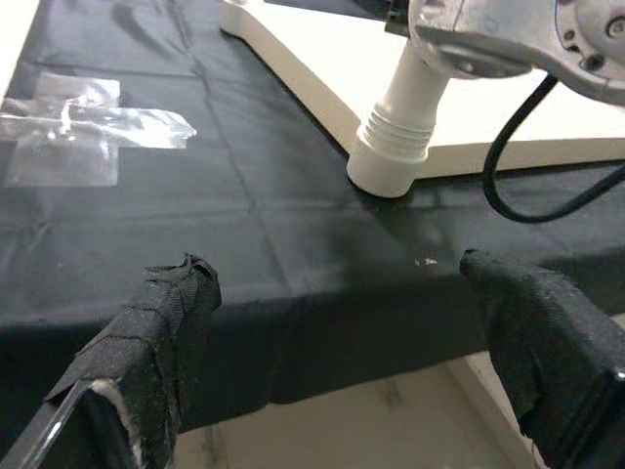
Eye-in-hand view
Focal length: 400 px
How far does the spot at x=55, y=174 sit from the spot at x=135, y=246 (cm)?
Best guess: 7.9cm.

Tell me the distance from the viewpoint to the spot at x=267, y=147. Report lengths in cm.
It's about 34.6cm away.

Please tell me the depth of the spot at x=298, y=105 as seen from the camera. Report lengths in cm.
Roughly 42.9cm from the viewpoint.

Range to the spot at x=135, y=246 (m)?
0.222m, roughly.

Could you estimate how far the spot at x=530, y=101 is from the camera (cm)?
Looks like 21.4cm.

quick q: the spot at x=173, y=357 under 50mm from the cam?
No.

